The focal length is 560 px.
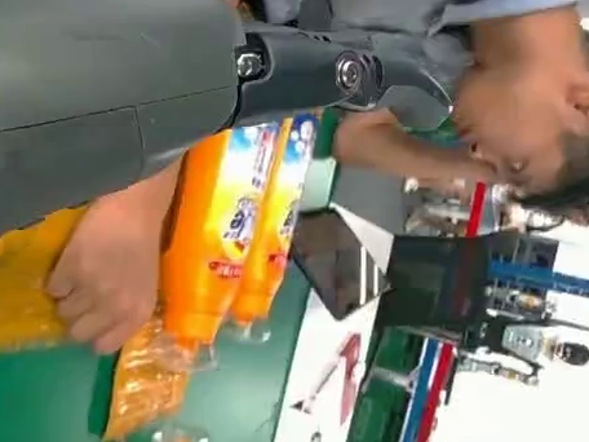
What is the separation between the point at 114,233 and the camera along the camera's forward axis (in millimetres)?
390

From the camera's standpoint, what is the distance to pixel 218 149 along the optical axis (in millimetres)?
460

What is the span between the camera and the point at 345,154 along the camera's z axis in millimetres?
868

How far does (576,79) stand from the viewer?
0.556m

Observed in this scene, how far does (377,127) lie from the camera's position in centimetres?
83.7

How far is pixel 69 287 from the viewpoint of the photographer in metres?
0.386

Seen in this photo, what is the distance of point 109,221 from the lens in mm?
390

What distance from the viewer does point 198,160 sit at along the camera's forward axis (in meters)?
0.460

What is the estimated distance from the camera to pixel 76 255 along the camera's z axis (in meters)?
0.379
